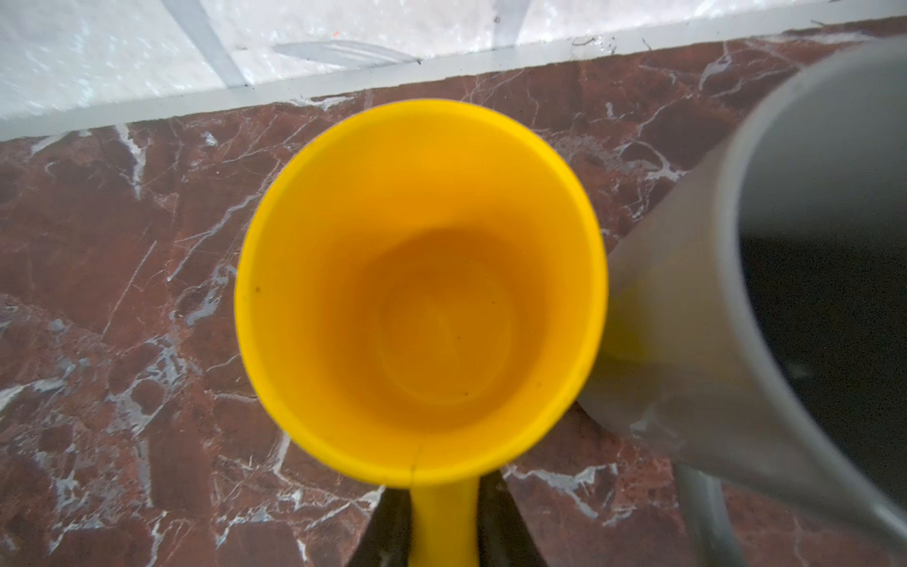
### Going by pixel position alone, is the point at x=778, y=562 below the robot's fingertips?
yes

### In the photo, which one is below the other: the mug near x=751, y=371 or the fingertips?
the fingertips

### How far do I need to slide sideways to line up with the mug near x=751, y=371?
right by 4.4 centimeters

